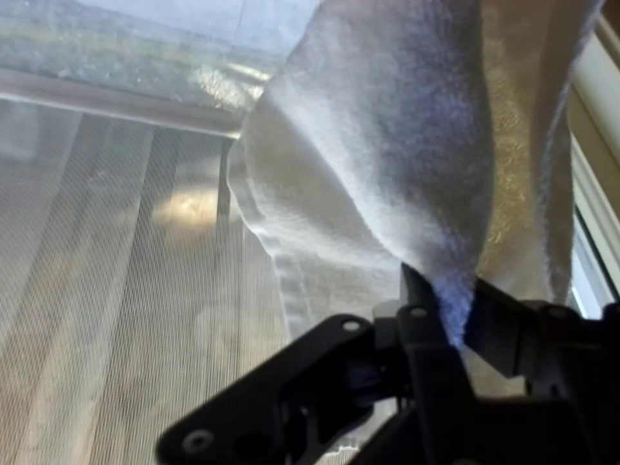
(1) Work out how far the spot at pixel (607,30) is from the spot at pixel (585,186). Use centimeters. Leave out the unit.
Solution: 18.3
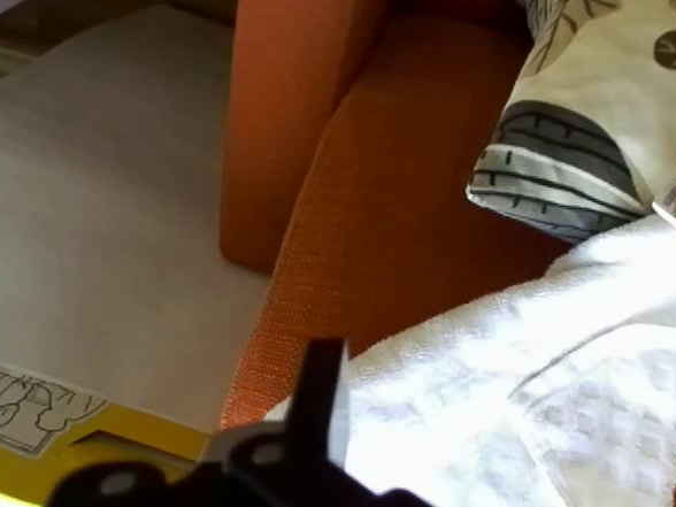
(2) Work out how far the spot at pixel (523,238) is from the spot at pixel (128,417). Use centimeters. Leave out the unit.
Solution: 26.0
